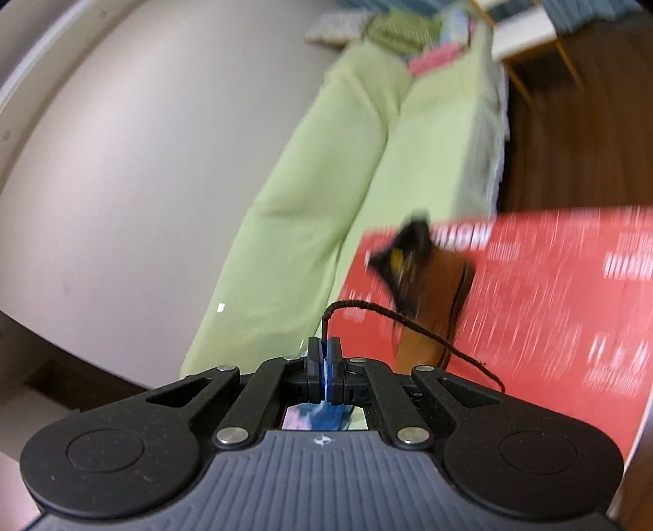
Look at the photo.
What distance is the red board at column 571, row 311 from the camera at? A rough figure will do. 1 ft
Is the spot at pixel column 386, row 41 nearer to the camera than the boot at column 433, row 294, or the other way round? The boot at column 433, row 294
Tell me if the spot at pixel column 169, row 255 is beyond 6.7 ft from the camera. No
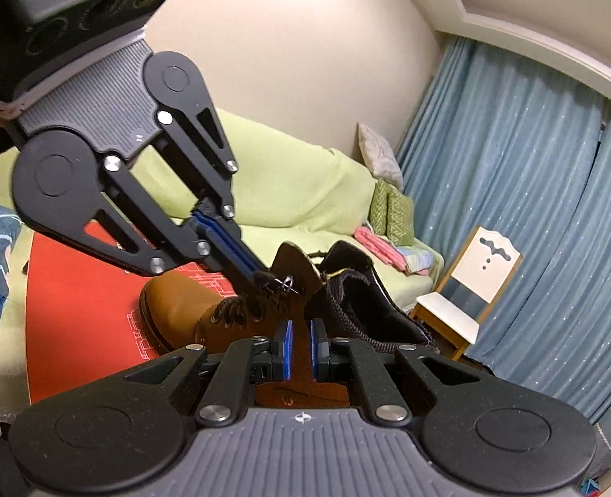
What distance is the spot at pixel column 187, row 205 from the camera at? A rough figure will do. 4 ft
Is the red sheet at column 76, row 307 nearer to the camera than the green sofa at column 287, row 187, or the other way round? The red sheet
Tell me if the blue curtains at column 525, row 187 is beyond 2.7 ft from the camera. Yes
